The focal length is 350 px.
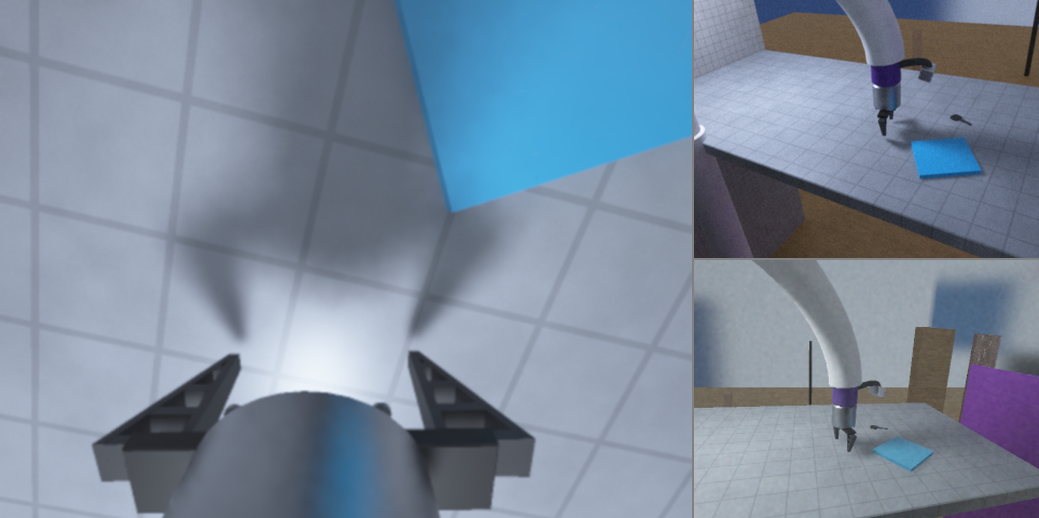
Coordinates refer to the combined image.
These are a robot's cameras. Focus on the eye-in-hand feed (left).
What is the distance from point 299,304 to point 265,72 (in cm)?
8.4

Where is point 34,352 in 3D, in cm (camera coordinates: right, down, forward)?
(-12.9, 3.9, 14.6)

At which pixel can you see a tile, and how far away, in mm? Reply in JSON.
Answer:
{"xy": [560, 64], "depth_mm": 108}

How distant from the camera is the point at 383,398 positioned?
0.504 ft

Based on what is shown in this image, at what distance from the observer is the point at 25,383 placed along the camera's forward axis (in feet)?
0.494

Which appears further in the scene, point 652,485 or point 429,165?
point 652,485

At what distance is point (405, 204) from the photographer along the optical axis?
128mm

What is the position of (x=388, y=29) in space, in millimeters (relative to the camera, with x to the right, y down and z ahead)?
(14, -74, 111)

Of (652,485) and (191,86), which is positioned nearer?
(191,86)

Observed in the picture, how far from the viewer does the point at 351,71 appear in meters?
0.115

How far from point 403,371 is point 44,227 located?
5.95 inches

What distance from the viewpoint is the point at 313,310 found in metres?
0.141

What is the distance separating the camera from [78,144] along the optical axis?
0.121 meters

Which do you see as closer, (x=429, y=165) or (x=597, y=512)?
(x=429, y=165)

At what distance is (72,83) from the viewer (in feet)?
0.379

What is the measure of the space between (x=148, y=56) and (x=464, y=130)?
10.6cm

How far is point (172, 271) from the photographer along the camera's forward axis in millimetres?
136
